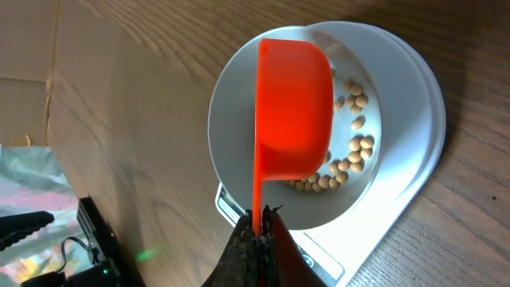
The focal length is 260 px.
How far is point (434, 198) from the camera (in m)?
0.175
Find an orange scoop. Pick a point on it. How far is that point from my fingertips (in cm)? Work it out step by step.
Where the fingertips would meet: pixel (252, 237), depth ≈ 9.5 cm
Orange scoop: pixel (295, 82), depth ≈ 9.6 cm
Forward = object depth - fingertip depth = 9.6 - 9.5 = 0.1 cm
Right of the fingertips ≈ 1.6 cm
Down from the fingertips ≈ -5.7 cm
Distance = sqrt(forward^2 + right^2 + down^2) = sqrt(0.1^2 + 1.6^2 + (-5.7)^2) = 5.9 cm
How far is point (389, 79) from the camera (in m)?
0.152
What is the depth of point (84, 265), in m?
0.532
